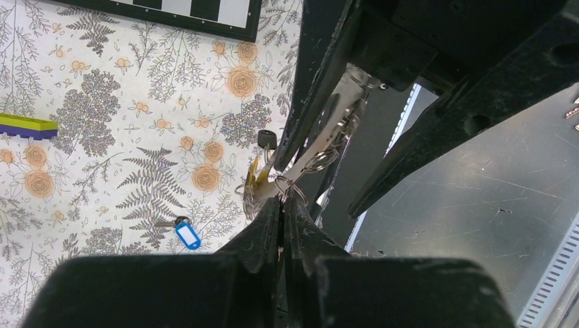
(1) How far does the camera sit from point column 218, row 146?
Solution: 42.5 cm.
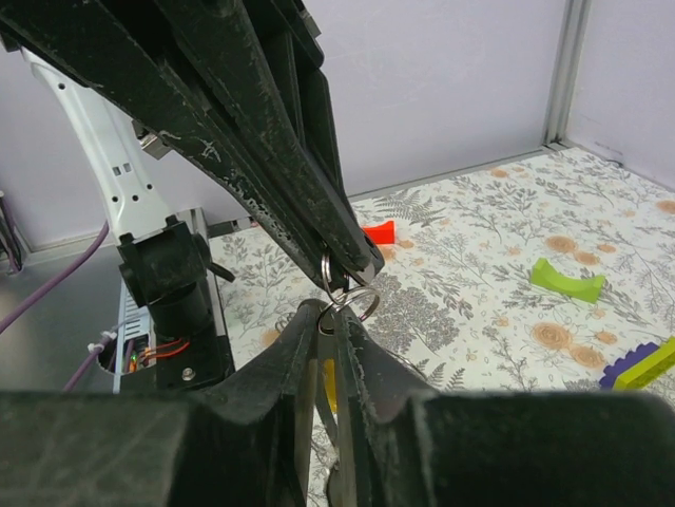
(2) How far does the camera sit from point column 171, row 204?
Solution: 78.6 cm.
